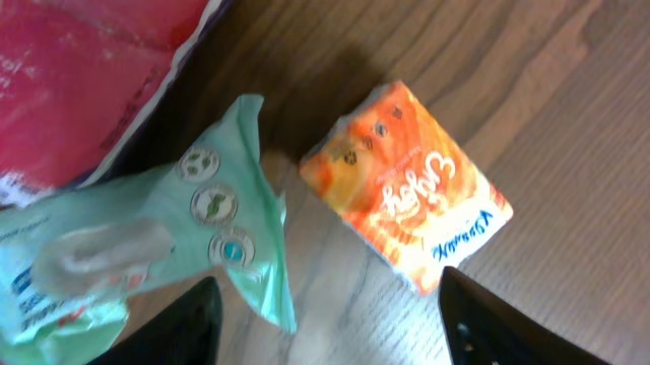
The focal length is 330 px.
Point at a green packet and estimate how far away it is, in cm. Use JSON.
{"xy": [129, 234], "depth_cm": 10.5}
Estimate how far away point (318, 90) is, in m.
0.145
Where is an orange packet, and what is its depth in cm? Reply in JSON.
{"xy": [389, 170], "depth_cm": 12.0}
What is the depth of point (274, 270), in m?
0.112
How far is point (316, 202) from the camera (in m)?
0.152
